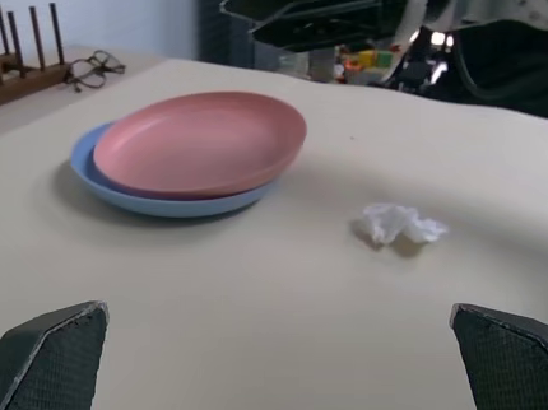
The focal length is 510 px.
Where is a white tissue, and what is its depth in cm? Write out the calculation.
Position in the image: (386, 222)
Endpoints: (362, 224), (444, 224)
Span in the image = 444 − 362 = 82 px
Physical span ≈ 6.6 cm
Distance from the camera = focal length × physical span ÷ span in the image = 510 × 6.6 ÷ 82 = 41.0 cm
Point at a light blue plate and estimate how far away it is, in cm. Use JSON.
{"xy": [171, 209], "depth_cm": 38.7}
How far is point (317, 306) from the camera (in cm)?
32.1
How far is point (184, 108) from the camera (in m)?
0.53
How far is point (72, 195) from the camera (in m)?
0.43
